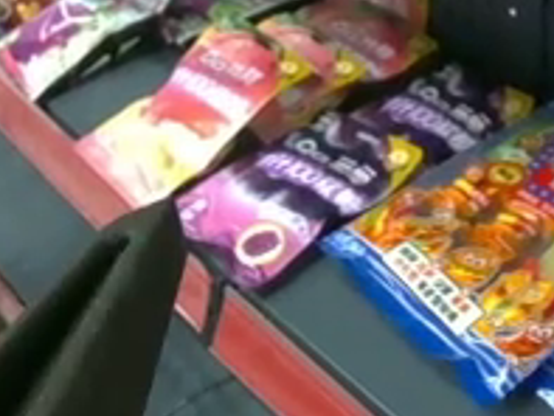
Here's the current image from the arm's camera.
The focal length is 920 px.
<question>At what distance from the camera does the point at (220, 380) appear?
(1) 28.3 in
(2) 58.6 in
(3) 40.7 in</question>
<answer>3</answer>
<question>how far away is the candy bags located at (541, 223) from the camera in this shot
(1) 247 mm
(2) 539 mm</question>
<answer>2</answer>
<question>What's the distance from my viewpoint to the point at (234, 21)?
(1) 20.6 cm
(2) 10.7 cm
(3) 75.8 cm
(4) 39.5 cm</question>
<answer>3</answer>
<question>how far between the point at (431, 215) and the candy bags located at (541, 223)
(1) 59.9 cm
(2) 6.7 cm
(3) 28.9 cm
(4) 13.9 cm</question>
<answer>2</answer>
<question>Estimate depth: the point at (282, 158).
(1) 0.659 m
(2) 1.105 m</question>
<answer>1</answer>
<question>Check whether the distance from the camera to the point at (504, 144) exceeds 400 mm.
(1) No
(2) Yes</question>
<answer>2</answer>
